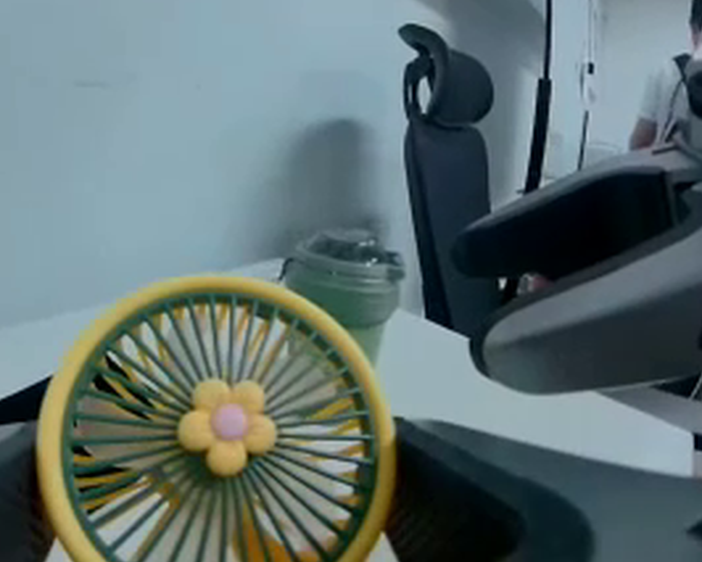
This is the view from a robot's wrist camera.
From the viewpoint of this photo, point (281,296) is 0.109 m away.
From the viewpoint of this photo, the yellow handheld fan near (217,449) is 0.087 m away.
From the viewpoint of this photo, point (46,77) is 0.336 m away.
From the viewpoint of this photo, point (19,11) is 0.280 m away.
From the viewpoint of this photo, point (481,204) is 0.831 m away.
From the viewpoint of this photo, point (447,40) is 1.107 m away.
